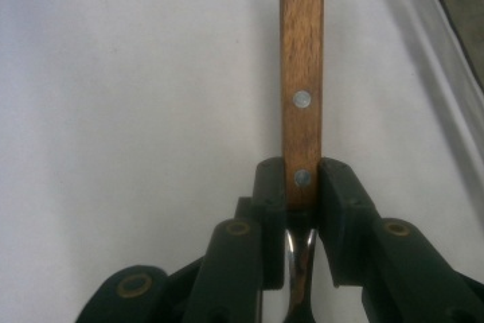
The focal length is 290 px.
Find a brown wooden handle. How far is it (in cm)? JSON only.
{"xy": [297, 136], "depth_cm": 8.5}
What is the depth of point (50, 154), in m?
0.128
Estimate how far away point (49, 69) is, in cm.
13.3
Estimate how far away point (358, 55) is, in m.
0.135
